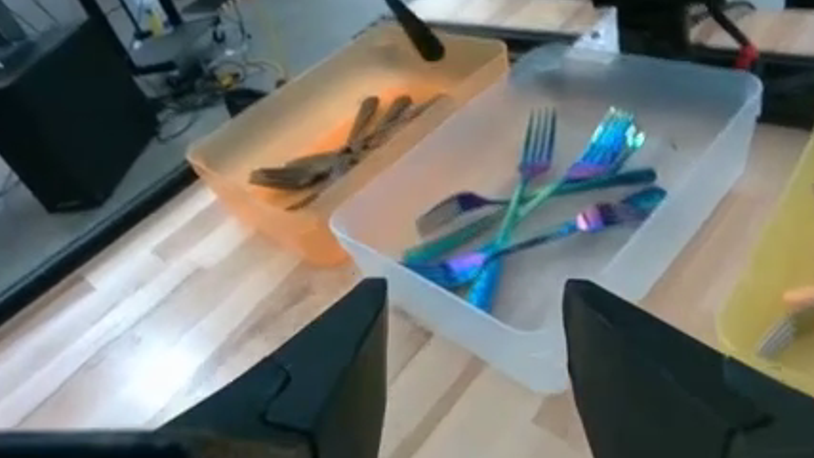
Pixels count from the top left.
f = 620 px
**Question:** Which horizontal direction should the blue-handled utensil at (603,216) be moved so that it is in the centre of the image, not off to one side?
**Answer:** Left

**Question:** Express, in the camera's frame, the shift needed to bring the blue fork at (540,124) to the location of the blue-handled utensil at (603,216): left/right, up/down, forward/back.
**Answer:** Right 22 millimetres, down 75 millimetres and back 110 millimetres

